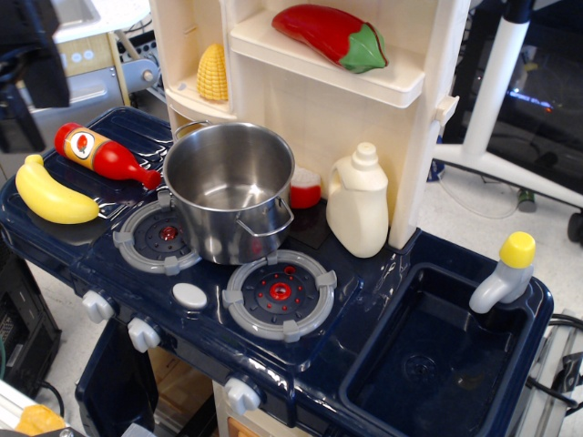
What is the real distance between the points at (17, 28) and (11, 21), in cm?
0.5
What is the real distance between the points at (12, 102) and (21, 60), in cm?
4.2
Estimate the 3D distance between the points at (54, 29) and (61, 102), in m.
0.071
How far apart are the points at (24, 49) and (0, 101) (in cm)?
3.1
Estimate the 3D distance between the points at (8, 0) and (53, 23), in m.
0.030
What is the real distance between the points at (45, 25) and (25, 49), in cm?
1.7
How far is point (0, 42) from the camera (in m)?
0.306
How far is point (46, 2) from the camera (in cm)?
31.0
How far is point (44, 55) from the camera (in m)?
0.354
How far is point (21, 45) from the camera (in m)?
0.305
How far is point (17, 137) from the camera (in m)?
0.334
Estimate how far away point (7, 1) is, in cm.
28.9
